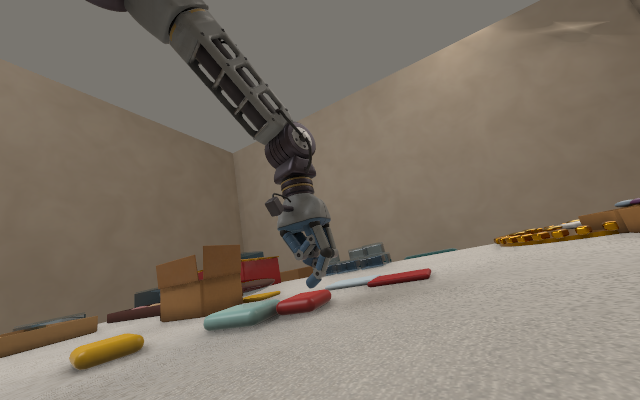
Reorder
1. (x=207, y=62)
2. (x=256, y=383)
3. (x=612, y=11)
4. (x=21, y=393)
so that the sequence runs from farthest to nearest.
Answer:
1. (x=612, y=11)
2. (x=207, y=62)
3. (x=21, y=393)
4. (x=256, y=383)

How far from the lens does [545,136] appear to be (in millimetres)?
2350

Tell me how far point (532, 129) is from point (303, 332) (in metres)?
3.151

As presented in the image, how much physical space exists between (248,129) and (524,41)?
11.430ft

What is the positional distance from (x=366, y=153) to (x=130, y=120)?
2925 millimetres

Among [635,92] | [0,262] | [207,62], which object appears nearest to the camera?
[207,62]

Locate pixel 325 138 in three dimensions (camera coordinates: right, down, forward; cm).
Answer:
(8.0, -89.6, 348.3)

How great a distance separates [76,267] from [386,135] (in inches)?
135.83

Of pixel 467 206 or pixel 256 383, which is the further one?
pixel 467 206

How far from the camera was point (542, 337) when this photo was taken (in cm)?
15.2

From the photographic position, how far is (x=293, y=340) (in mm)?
252

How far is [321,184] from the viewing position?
3405mm

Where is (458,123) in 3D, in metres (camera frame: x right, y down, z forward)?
(1.575, -0.870, 2.717)

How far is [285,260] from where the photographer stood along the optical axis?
349.6cm

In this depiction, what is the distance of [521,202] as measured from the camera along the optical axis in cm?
236.1

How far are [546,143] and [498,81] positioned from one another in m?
0.827

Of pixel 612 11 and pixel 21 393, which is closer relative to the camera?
pixel 21 393

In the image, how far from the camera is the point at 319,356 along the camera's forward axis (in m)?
0.195

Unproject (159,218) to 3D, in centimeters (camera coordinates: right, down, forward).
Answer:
(-190.6, 22.0, 283.8)

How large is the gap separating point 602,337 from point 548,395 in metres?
0.075

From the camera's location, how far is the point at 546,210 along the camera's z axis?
2.268m

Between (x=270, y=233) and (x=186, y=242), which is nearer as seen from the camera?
(x=186, y=242)

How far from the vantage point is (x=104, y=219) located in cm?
236.4
